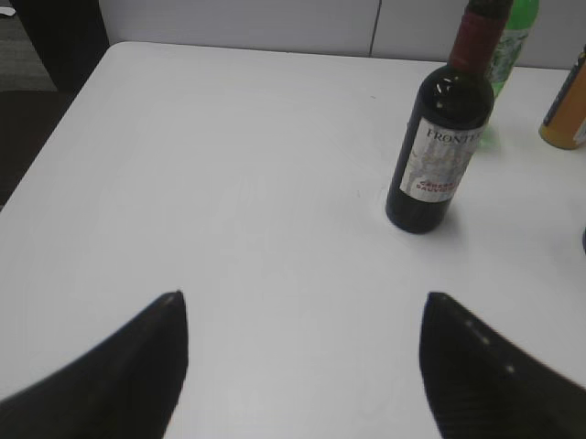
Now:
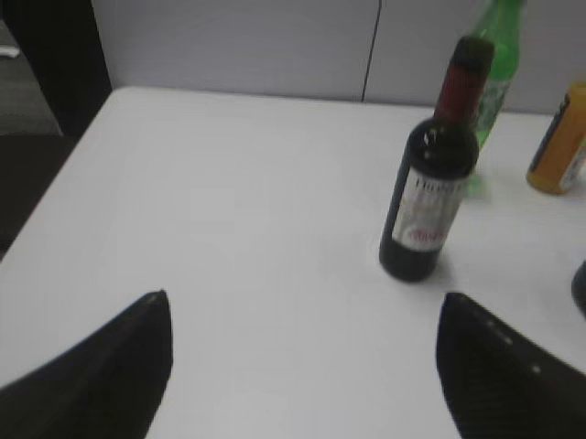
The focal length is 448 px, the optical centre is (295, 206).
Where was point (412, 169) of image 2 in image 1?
[423, 120]
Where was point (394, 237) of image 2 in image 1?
[402, 189]
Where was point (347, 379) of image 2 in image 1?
[354, 327]
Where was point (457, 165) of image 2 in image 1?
[470, 116]
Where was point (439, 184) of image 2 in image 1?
[452, 135]
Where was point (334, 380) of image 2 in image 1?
[342, 329]
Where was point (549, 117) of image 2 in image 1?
[566, 71]
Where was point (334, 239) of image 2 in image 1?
[342, 193]
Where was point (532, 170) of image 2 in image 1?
[546, 124]
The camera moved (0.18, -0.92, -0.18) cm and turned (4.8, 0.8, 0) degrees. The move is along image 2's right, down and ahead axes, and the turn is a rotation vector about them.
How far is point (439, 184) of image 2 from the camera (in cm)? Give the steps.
Same point in image 1: (452, 135)
Lens distortion: small
Without the rotation = (452, 135) rotated by (-4.8, -0.8, 0) degrees = (444, 173)
Disparity in y = 173 − 184 = -11 px
Pixels from centre = 173 − 206 = -33 px
Depth = (focal length × move down − pixels from centre × move ahead) / disparity = (448 × (-0.92) − (-33) × (-0.18)) / (-11) = (-412.16 − 5.94) / (-11) = -418.1 / (-11) = 38.0 cm
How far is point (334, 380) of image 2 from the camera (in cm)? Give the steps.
Same point in image 1: (342, 329)
Lens distortion: small
Without the rotation = (342, 329) rotated by (-4.8, -0.8, 0) degrees = (337, 370)
Disparity in y = 370 − 380 = -10 px
Pixels from centre = 370 − 206 = 164 px
Depth = (focal length × move down − pixels from centre × move ahead) / disparity = (448 × (-0.92) − 164 × (-0.18)) / (-10) = (-412.16 − (-29.52)) / (-10) = -382.64 / (-10) = 38.3 cm
